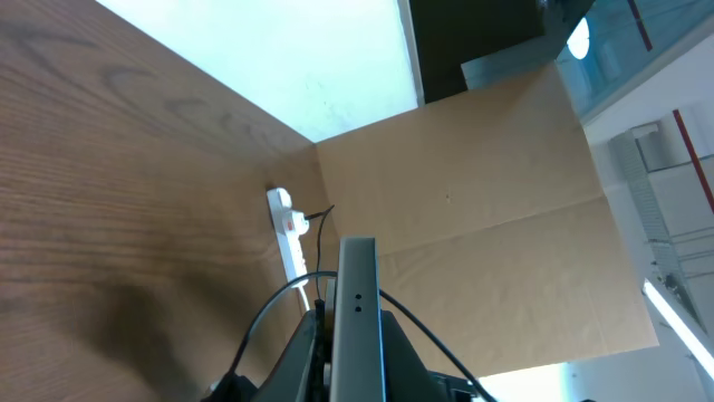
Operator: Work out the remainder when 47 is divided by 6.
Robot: The remainder is 5.
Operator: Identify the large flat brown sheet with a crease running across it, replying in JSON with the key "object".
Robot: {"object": "cardboard"}
Operator: For this image, determine the depth of the brown cardboard wall located at (480, 223). Report lengths in cm. Round it. Write numbers in words.
Robot: One hundred three centimetres
Operator: Which is further off, the spot at pixel (383, 275) or the spot at pixel (233, 333)?
Robot: The spot at pixel (383, 275)
Operator: What distance is the spot at pixel (640, 217) from the camera at in cm? Round it. Write numbers in words.
Robot: Two hundred ninety-eight centimetres
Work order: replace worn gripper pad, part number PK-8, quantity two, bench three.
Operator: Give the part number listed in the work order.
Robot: The part number is PK-8.
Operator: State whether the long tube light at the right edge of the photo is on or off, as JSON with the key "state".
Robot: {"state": "on"}
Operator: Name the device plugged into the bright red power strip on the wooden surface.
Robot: The power strip is white, not red.
